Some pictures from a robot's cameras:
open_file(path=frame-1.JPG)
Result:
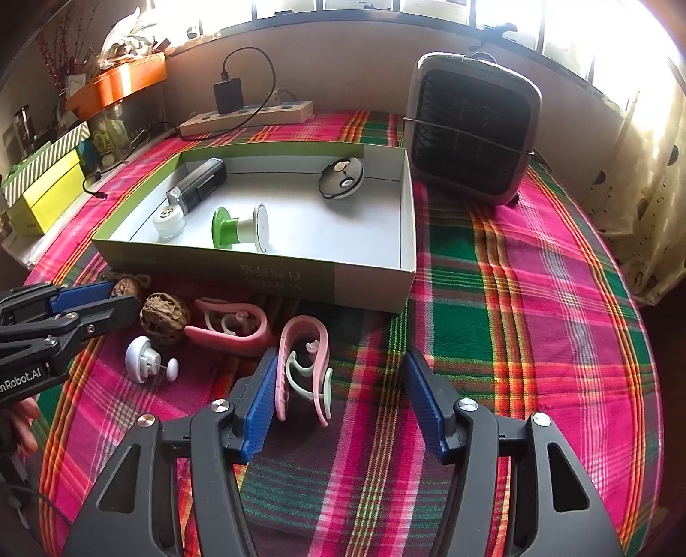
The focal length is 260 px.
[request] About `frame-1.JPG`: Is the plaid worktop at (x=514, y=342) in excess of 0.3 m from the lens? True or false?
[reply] false
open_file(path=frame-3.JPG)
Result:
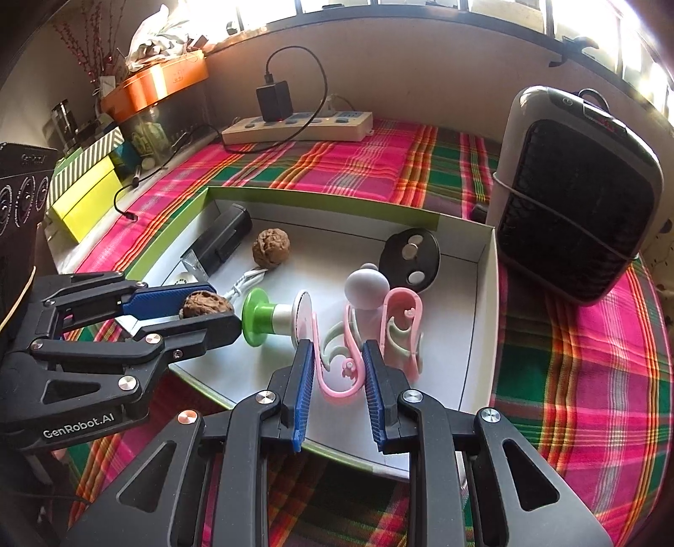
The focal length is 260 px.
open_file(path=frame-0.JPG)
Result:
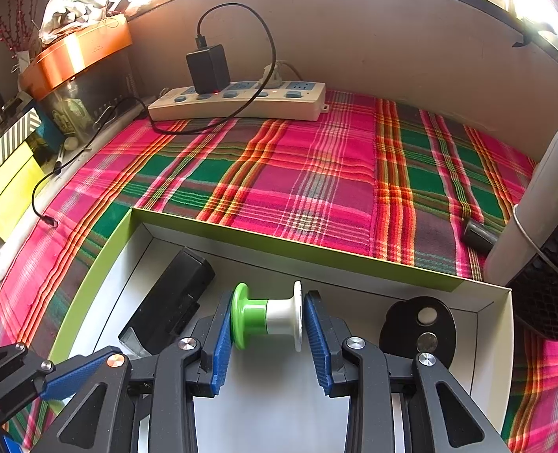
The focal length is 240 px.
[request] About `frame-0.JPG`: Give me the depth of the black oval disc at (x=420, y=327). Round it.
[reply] approx. 0.09 m
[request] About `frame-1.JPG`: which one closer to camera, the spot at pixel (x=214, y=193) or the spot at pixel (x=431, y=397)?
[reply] the spot at pixel (x=431, y=397)
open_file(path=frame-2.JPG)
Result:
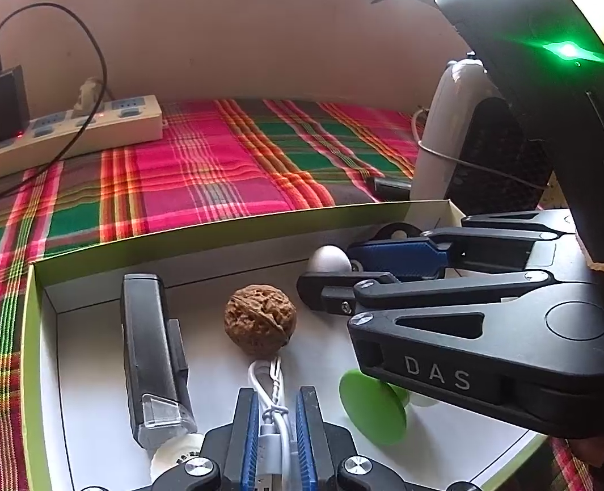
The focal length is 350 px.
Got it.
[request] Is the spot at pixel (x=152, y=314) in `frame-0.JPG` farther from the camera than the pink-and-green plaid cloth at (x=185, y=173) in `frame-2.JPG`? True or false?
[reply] false
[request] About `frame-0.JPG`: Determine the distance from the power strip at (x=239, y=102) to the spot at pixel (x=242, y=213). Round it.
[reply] approx. 0.17 m
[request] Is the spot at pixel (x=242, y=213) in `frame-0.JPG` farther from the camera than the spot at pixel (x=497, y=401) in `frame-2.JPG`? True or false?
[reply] true
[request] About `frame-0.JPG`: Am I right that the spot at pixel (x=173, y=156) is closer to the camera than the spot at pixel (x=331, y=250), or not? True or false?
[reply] false
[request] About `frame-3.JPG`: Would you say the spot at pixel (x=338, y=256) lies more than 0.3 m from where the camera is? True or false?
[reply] false
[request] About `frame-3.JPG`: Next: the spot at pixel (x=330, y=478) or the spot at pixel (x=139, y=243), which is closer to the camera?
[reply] the spot at pixel (x=330, y=478)
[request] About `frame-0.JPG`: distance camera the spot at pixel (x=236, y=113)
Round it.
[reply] approx. 0.25 m
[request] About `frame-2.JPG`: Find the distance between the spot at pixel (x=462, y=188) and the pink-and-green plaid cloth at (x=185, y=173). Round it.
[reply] approx. 0.20 m
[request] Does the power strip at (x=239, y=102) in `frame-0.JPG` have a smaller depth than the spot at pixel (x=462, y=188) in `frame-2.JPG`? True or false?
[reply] false
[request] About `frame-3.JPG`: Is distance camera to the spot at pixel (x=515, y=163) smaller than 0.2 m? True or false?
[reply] true
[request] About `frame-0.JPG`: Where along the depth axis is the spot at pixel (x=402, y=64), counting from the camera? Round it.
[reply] approx. 0.25 m
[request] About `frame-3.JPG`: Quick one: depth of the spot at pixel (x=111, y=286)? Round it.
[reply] approx. 0.11 m
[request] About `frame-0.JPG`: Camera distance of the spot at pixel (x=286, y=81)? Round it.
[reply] approx. 0.29 m
